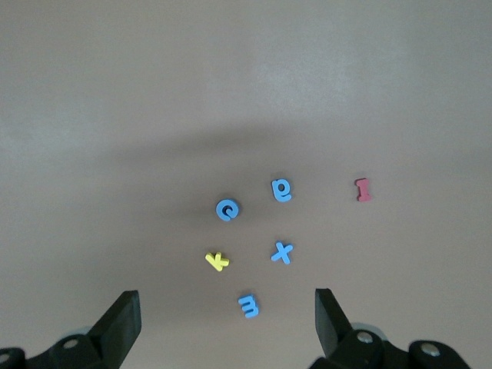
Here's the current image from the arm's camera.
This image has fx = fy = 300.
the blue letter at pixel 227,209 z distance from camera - 43.5 cm
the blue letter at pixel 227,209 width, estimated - 3.3 cm
